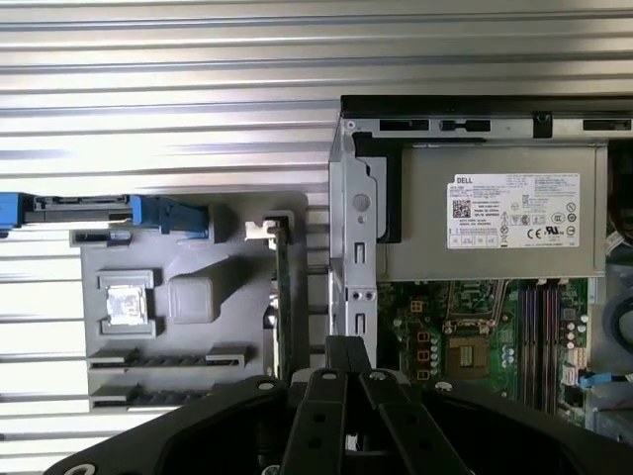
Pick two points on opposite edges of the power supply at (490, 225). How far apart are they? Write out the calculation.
Actual size ≈ 7.8 cm
Opposite edges: (489, 142), (492, 278)
Size in the image = √((492 − 489)² + (278 − 142)²) = 136 px
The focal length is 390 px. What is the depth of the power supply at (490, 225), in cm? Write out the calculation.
Depth = focal length × actual size ÷ size in the image = 390 × 7.8 ÷ 136 = 22.4 cm
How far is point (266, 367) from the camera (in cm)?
30.5
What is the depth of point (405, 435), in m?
0.085
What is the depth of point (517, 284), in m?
0.368
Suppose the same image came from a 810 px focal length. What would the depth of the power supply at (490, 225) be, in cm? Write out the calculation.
Depth = focal length × actual size ÷ size in the image = 810 × 7.8 ÷ 136 = 46.5 cm
